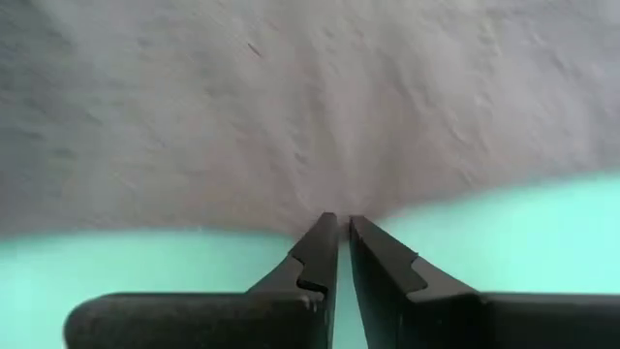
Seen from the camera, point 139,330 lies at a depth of 34 mm.
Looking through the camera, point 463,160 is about 116 mm away.
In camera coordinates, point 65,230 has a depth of 100 mm.
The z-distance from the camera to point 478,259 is 121 mm.
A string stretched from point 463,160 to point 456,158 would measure 3 mm.
